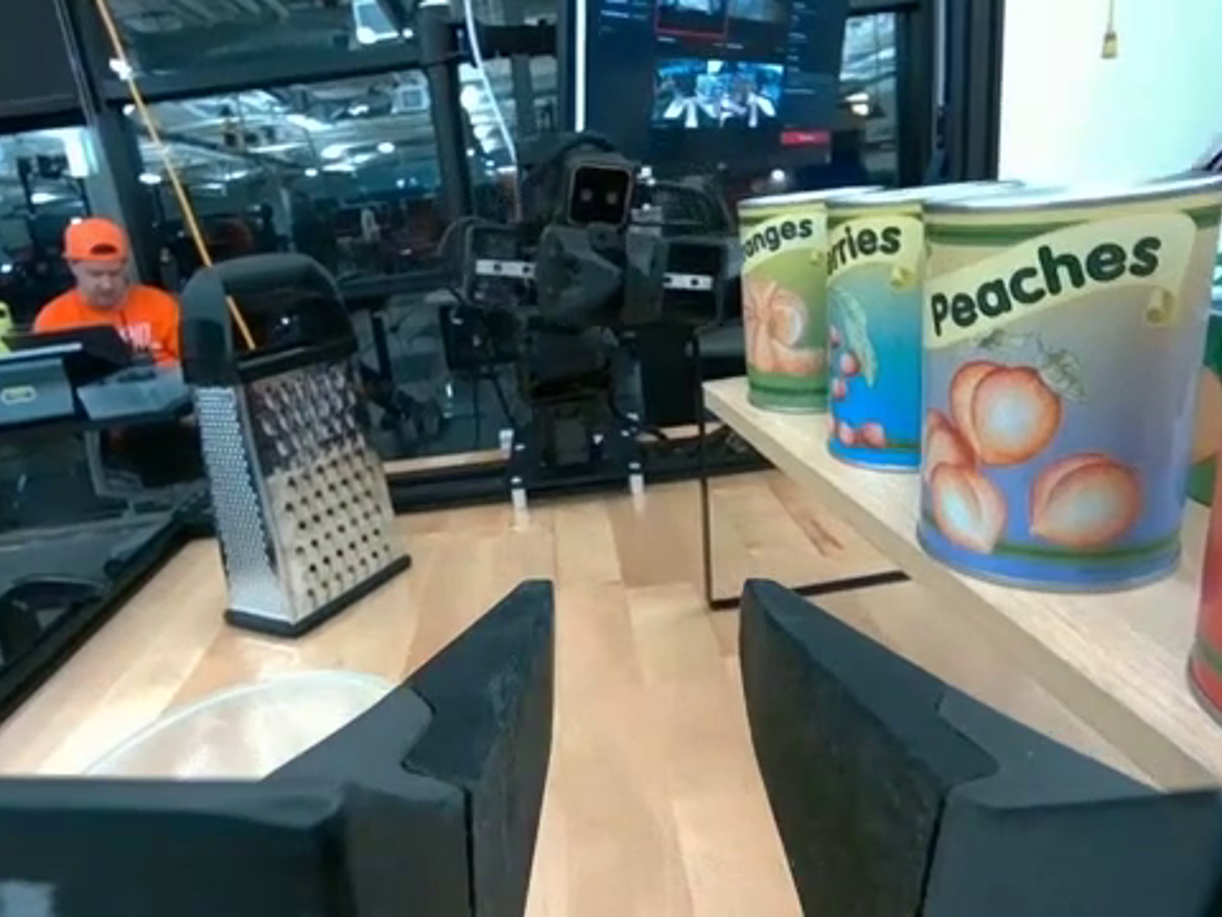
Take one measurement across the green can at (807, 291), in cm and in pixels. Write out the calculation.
Physical size ≈ 10.0 cm
Edge pixels: (807, 192), (807, 411)
Apparent size = 411 − 192 = 219 px
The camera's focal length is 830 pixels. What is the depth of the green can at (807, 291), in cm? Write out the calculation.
Depth = focal length × physical size ÷ apparent size = 830 × 10.0 ÷ 219 = 37.9 cm
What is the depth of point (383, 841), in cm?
4.1
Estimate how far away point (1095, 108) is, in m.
2.207
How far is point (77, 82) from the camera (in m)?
2.924
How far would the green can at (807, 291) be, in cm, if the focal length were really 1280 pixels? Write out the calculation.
Depth = focal length × physical size ÷ apparent size = 1280 × 10.0 ÷ 219 = 58.4 cm
